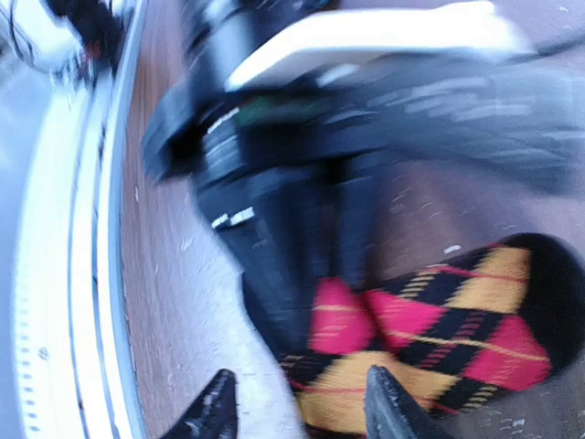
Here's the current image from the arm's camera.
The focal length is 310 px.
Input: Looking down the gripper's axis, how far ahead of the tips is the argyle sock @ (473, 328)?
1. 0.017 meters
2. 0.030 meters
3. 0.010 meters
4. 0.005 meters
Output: 2.
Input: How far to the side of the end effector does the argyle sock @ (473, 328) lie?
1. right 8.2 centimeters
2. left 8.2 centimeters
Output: 1.
